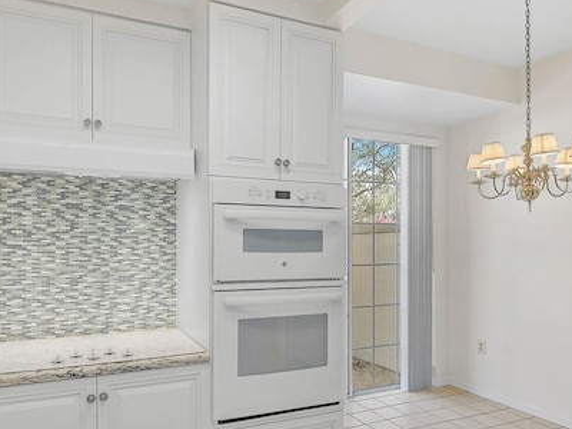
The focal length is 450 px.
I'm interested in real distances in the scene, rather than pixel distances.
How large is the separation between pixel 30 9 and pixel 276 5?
1.07 meters

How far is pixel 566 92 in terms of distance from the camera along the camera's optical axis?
3420 millimetres

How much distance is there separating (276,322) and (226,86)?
3.49ft

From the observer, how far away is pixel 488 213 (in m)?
3.94

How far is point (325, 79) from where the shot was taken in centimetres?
222

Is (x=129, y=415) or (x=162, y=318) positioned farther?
(x=162, y=318)

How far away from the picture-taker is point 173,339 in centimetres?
208

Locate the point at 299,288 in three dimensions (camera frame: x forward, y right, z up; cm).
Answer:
(205, 6, -34)

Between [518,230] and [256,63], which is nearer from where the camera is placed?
[256,63]

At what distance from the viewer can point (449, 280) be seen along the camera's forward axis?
169 inches

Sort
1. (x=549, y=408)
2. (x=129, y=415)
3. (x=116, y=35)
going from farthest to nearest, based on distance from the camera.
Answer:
(x=549, y=408) > (x=116, y=35) > (x=129, y=415)

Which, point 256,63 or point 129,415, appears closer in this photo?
point 129,415

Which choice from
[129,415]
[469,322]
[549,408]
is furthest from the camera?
[469,322]

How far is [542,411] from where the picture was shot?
3.47 metres

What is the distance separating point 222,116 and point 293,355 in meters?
1.12

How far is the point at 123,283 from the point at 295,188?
101 centimetres

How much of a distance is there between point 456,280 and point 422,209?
741 mm

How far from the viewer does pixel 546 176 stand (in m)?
2.57

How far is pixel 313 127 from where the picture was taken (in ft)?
7.14

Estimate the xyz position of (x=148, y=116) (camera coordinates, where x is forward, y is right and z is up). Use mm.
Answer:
(2063, -645, 452)

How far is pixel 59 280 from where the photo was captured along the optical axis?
2.09 m

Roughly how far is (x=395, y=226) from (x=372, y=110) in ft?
3.54

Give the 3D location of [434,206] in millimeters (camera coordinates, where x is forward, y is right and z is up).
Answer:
(4239, 1339, 61)
